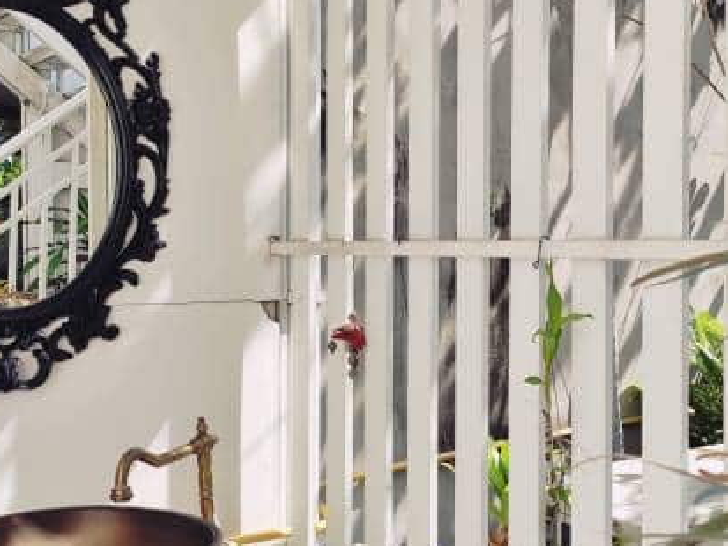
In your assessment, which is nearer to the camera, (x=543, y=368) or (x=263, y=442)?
(x=543, y=368)

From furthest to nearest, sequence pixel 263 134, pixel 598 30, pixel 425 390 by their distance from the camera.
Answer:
pixel 263 134
pixel 425 390
pixel 598 30

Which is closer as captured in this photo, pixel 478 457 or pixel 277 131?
pixel 478 457

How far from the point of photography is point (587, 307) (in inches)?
62.5

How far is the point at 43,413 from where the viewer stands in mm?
1990

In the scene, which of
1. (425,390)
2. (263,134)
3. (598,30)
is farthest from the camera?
(263,134)

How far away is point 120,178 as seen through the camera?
206cm

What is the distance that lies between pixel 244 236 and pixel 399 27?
2.33ft

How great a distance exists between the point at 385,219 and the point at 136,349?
1.97 feet

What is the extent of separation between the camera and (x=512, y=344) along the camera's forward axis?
5.68 feet

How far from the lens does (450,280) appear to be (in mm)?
2684

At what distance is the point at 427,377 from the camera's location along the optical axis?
1.88 metres

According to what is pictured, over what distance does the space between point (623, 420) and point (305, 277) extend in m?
1.39

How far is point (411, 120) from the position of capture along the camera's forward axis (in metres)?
1.92

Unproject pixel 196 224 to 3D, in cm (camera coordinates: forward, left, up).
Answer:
(221, 37, 11)

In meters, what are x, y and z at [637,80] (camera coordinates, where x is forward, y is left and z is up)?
(3.06, -0.80, 0.56)

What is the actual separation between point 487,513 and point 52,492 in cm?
88

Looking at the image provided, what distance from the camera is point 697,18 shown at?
244cm

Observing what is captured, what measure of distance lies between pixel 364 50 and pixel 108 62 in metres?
0.78

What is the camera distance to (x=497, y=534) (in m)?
2.10

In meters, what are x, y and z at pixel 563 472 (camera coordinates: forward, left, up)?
(1.79, -0.35, -0.35)

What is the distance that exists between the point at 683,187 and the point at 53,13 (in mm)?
1251

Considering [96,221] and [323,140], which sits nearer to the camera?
[96,221]
